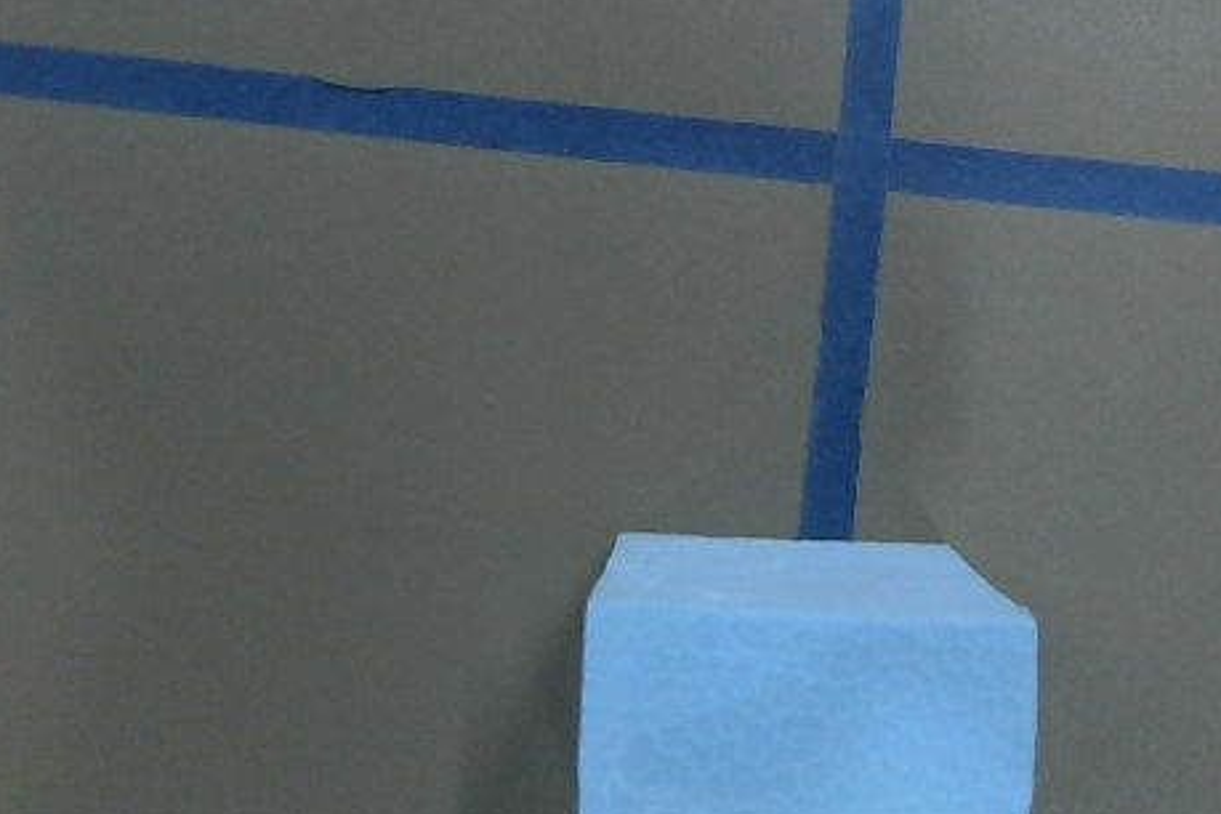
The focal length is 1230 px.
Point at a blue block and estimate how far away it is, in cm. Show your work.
Location: (807, 706)
Opposite edges: (584, 702), (1033, 719)
Size in pixels = sqrt((1033 - 584)^2 + (719 - 702)^2) = 449 px
Physical size: about 5.8 cm
Distance from the camera = focal length * physical size / size in pixels = 1230 * 5.8 / 449 = 15.9 cm
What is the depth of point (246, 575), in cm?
22.1
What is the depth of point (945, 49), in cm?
23.2
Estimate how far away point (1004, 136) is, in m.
0.231
